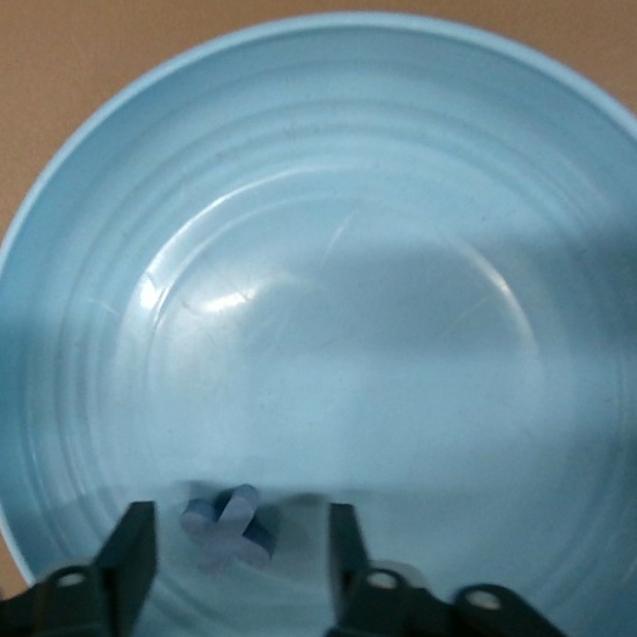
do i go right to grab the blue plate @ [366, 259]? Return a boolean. True
